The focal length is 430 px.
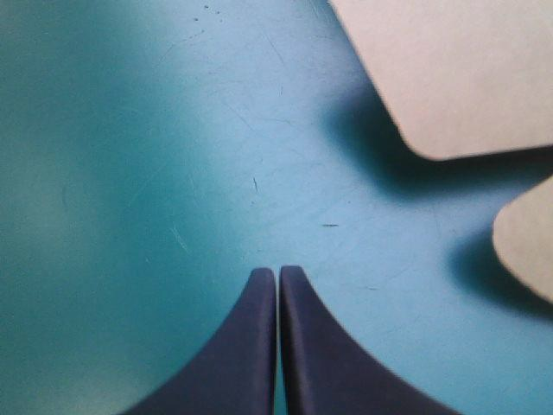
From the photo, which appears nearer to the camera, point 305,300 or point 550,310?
point 305,300

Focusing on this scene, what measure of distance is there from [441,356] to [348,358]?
0.166 m

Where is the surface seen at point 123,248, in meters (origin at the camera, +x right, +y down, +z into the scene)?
(-0.085, 0.035, 0.244)

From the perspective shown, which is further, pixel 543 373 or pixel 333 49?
pixel 333 49

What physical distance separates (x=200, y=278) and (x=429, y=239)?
0.128 metres

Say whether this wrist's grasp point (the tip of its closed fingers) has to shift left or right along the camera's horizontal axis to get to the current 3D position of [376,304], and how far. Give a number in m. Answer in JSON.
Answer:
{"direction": "right", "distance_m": 0.052}

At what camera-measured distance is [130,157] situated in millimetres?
266

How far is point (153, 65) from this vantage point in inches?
11.49

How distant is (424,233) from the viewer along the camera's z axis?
0.237 m

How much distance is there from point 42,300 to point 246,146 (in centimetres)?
14.2

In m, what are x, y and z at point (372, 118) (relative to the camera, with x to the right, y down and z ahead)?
(0.062, -0.042, 0.267)

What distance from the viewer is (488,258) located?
0.758 ft

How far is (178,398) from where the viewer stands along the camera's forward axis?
6.2 centimetres

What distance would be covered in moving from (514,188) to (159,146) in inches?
8.31

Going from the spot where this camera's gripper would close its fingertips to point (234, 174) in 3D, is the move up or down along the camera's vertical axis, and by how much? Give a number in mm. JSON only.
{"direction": "up", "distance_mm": 39}

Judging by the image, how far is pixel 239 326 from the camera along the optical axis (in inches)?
3.35

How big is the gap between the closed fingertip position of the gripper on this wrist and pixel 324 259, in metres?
0.118

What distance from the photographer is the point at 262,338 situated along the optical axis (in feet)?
0.265

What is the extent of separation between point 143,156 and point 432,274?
0.597 feet

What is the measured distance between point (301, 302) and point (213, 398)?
0.119 ft

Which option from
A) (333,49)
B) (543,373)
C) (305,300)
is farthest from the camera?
(333,49)

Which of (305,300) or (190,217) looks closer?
(305,300)

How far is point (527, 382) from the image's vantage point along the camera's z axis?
207 mm

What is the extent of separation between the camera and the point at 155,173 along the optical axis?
26.1cm

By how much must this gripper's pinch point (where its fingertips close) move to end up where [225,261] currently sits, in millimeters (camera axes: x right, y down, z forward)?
(-28, 10, 118)

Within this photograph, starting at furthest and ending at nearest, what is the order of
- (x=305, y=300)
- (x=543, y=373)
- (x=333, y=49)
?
(x=333, y=49) → (x=543, y=373) → (x=305, y=300)

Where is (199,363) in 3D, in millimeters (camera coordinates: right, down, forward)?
(-13, 30, 73)
